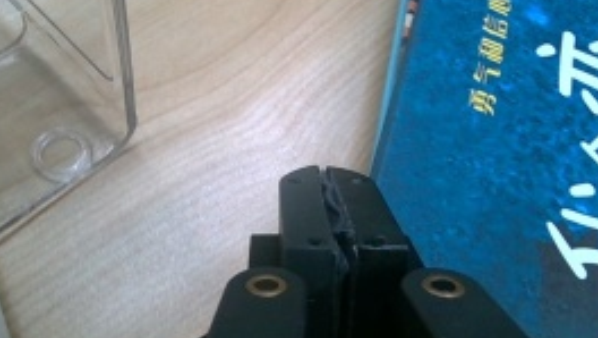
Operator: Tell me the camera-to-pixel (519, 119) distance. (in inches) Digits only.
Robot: 5
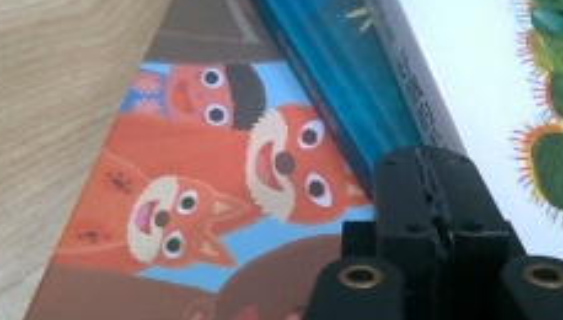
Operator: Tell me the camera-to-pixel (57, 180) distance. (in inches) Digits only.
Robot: 5
